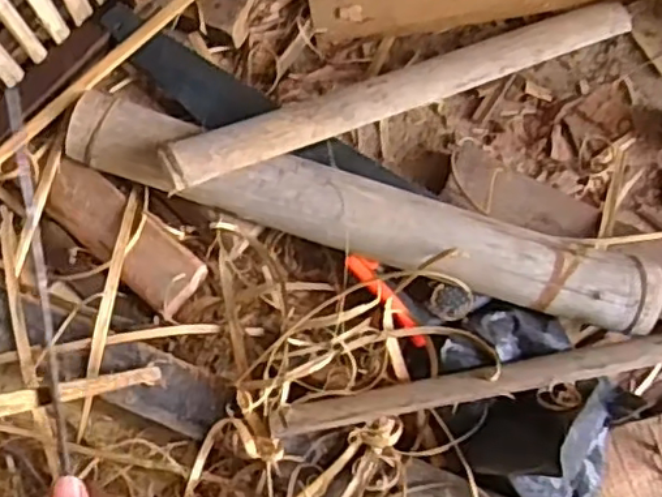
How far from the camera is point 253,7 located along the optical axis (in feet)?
2.387

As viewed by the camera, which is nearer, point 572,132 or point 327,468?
point 327,468

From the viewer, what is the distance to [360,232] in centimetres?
64.1

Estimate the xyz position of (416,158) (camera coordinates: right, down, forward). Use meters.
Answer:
(0.081, -0.088, 0.742)

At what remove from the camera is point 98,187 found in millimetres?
658

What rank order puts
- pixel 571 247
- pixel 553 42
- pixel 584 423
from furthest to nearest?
pixel 553 42 → pixel 571 247 → pixel 584 423

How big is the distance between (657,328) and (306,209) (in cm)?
31.7

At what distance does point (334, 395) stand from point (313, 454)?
0.161 ft

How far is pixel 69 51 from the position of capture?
0.663 metres

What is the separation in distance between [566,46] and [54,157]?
1.633 ft

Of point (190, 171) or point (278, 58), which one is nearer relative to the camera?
point (190, 171)

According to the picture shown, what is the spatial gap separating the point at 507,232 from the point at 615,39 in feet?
0.882

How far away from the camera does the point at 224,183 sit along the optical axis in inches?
25.20

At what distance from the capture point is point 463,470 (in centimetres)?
62.5

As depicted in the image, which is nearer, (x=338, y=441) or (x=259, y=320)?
(x=338, y=441)

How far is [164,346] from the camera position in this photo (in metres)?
0.647

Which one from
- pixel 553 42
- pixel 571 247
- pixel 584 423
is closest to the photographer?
pixel 584 423

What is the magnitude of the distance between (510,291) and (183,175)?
0.289 metres

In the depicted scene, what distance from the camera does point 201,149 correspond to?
62.3 centimetres

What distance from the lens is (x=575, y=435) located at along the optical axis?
23.56 inches

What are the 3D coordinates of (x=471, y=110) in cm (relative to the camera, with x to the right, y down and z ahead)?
(13.6, -13.6, 75.5)

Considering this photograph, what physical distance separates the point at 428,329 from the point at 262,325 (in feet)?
0.481

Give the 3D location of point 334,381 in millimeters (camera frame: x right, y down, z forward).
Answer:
(1, 113, 659)
